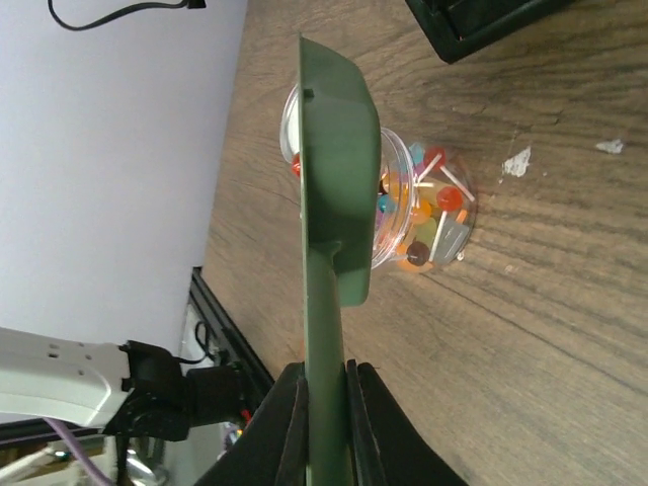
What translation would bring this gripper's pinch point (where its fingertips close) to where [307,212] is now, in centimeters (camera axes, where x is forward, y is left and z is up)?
(2.2, 0.6, 4.4)

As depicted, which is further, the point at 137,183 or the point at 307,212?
the point at 137,183

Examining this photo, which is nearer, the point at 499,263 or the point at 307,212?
the point at 307,212

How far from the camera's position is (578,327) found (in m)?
0.175

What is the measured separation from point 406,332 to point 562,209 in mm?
124

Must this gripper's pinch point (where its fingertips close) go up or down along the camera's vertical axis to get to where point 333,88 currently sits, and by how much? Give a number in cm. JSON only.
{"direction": "up", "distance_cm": 8.1}

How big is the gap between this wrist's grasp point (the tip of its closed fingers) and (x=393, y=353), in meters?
0.189

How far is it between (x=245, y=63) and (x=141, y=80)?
0.532 feet

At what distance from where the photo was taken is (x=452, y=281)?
0.236 m

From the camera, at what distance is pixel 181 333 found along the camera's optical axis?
29.47 inches

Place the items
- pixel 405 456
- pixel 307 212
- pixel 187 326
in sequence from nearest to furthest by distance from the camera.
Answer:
pixel 405 456, pixel 307 212, pixel 187 326

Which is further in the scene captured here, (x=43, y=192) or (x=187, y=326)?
(x=187, y=326)

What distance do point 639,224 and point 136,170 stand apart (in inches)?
24.97

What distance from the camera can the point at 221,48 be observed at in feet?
2.046

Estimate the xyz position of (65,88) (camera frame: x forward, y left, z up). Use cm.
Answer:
(54.3, 35.6, 21.4)

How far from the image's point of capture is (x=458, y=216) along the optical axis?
0.726ft

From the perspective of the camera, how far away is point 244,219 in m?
0.520

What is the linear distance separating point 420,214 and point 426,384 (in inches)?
4.18

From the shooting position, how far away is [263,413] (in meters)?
0.067

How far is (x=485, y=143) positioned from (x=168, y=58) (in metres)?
0.540

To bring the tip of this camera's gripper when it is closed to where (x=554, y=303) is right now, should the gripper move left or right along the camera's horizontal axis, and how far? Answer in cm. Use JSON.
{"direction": "right", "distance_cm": 10.8}

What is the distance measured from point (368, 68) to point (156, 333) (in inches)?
24.31

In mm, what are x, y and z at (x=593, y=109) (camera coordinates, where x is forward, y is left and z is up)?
(176, -123, 60)

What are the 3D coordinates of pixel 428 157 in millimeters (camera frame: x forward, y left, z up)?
(236, -64, 51)

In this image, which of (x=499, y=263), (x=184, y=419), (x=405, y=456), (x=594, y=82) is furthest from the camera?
(x=184, y=419)

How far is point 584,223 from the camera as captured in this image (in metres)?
0.176

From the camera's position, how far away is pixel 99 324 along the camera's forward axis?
671 mm
